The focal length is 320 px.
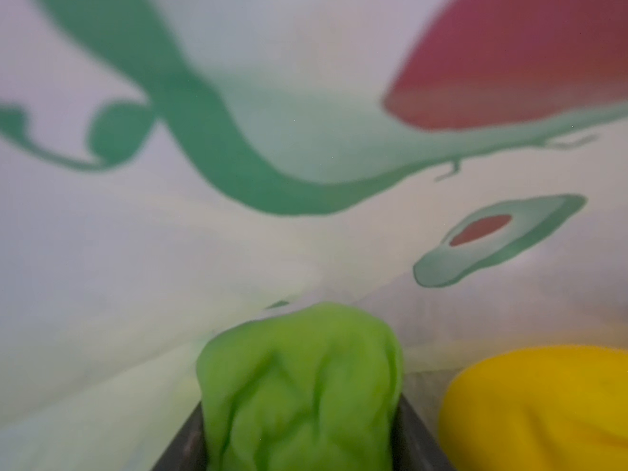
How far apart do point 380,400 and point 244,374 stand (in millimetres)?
34

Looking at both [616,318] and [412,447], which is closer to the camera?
[412,447]

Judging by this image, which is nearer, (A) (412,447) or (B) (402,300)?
(A) (412,447)

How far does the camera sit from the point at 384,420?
0.080 meters

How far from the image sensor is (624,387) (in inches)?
3.13

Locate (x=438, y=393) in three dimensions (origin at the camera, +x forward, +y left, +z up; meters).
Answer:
(0.124, -0.046, -0.055)

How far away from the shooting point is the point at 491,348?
12.6 centimetres

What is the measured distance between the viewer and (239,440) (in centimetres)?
7.5

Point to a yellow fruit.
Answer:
(605, 434)

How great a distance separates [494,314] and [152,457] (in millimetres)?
157

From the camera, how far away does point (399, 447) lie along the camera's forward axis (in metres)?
0.078

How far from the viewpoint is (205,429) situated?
79mm

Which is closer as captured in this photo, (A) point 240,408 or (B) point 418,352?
(A) point 240,408

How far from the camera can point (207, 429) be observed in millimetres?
79

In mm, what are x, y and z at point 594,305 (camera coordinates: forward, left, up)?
(123, -102, -24)

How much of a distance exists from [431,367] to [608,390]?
5.6 centimetres

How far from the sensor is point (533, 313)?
0.127 metres

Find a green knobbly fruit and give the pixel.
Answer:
[300, 420]
